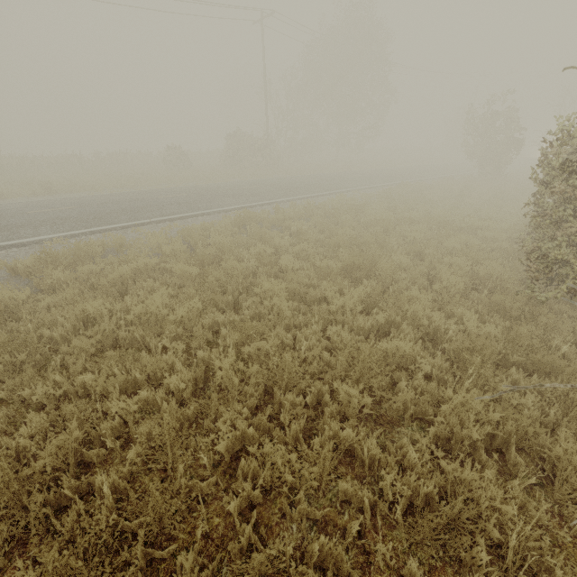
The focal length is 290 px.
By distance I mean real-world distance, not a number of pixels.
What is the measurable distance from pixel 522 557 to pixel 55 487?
431 cm

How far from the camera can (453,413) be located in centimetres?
343

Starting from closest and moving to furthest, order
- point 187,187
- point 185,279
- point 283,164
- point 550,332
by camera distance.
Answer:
point 550,332, point 185,279, point 187,187, point 283,164

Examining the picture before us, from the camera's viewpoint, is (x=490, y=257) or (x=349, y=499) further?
(x=490, y=257)

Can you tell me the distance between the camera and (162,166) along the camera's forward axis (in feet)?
93.9

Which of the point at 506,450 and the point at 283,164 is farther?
the point at 283,164

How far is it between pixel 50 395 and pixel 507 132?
28330 millimetres

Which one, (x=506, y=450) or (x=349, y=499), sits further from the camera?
(x=506, y=450)

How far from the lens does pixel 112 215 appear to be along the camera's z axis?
11.3 meters

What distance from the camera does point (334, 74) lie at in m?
28.0

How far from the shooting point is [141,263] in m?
6.92

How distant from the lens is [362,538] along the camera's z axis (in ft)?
8.78

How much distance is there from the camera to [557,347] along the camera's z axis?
4.80 m

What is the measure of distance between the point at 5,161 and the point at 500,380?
1272 inches

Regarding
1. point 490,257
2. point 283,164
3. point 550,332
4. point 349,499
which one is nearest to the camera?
point 349,499

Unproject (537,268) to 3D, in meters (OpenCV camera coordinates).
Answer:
(4.71, -0.38, 5.45)

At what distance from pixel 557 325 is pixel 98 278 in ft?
31.0

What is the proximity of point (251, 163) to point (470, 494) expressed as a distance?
2861cm

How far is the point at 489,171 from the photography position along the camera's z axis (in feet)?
72.0

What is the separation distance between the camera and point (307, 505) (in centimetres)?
291

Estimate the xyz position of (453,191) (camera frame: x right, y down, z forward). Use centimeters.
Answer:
(990, -580, 1727)

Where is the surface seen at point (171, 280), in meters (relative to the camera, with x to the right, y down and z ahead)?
(-2.97, -0.19, 7.33)

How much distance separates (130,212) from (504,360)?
42.7 feet
